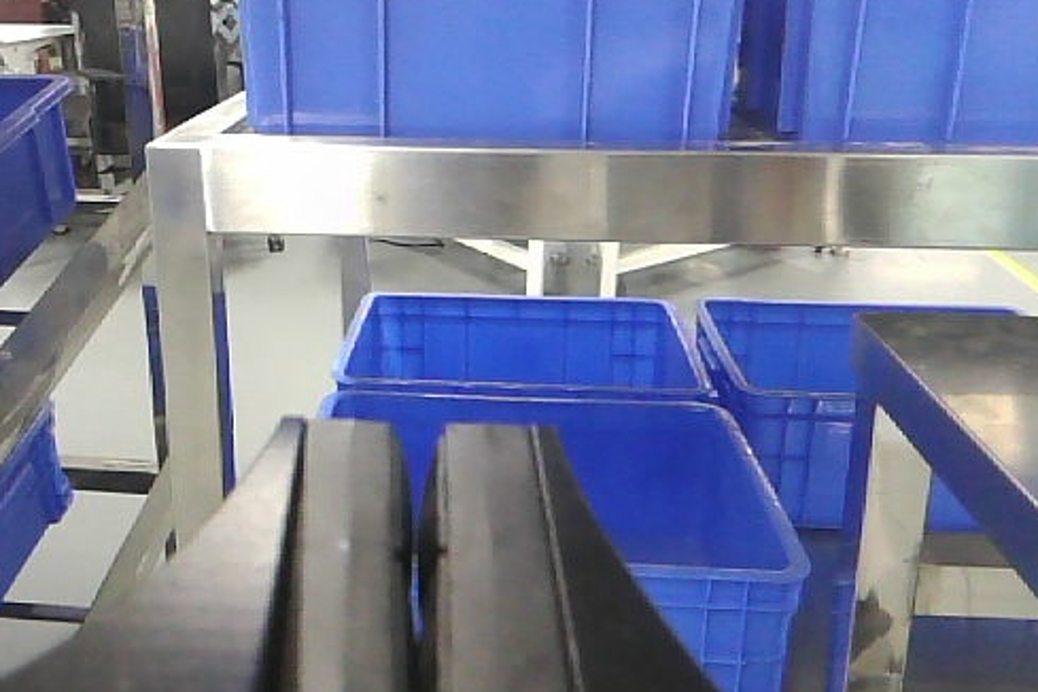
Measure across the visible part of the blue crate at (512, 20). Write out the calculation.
Actual span ~ 31.7 cm
Edge pixels: (245, 20), (739, 20)
Span in the image = 739 - 245 = 494 px
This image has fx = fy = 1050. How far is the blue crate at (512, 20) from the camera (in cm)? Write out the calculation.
Distance = focal length * actual span / span in the image = 1050 * 31.7 / 494 = 67.4 cm
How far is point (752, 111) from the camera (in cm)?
76.7
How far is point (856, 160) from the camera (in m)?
0.62
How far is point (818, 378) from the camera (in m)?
1.35
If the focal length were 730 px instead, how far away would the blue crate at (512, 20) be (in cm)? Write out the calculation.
Distance = focal length * actual span / span in the image = 730 * 31.7 / 494 = 46.8 cm
